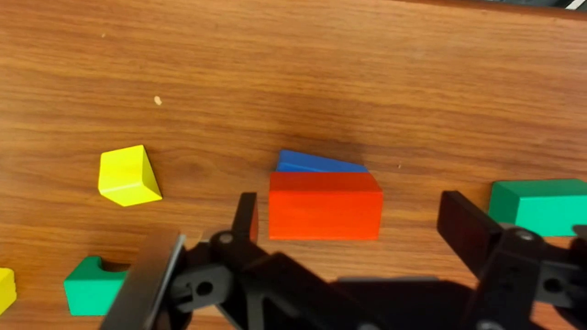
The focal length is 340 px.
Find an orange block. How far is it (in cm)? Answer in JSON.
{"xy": [324, 204], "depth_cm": 18.1}
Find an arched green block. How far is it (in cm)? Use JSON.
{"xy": [92, 284], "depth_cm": 22.5}
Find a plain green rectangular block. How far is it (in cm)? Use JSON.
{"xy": [541, 205], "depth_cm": 21.5}
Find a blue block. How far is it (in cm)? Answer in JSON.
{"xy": [296, 162], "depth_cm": 21.7}
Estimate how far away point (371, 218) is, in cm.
18.4
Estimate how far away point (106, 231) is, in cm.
24.7
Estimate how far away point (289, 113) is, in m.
0.226
